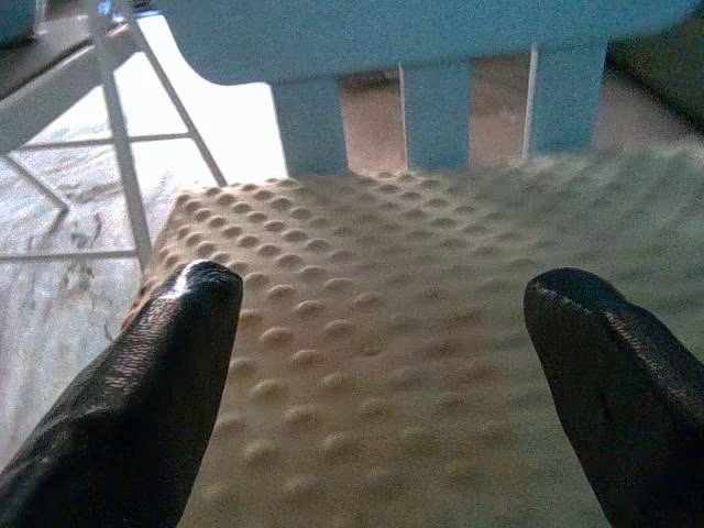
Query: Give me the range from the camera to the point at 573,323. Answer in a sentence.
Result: From the viewpoint of this photo, the point at 573,323 is 8.2cm away.
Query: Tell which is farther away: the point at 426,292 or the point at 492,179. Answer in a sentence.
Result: Of the point at 426,292 and the point at 492,179, the camera is farther from the point at 492,179.
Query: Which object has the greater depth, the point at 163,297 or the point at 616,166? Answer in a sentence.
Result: From the camera's viewpoint, the farther of the point at 163,297 and the point at 616,166 is the point at 616,166.
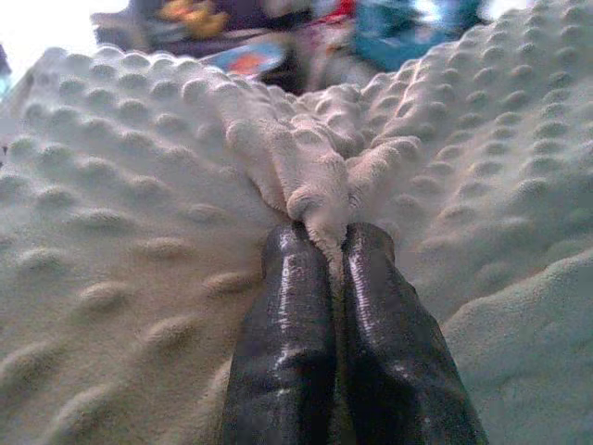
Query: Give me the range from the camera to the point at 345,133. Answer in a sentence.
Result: From the viewpoint of this photo, the point at 345,133 is 15.0cm away.
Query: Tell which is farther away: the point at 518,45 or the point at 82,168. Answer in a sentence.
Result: Of the point at 518,45 and the point at 82,168, the camera is farther from the point at 518,45.
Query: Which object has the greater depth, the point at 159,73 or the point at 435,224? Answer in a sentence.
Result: From the camera's viewpoint, the farther of the point at 159,73 and the point at 435,224 is the point at 159,73.
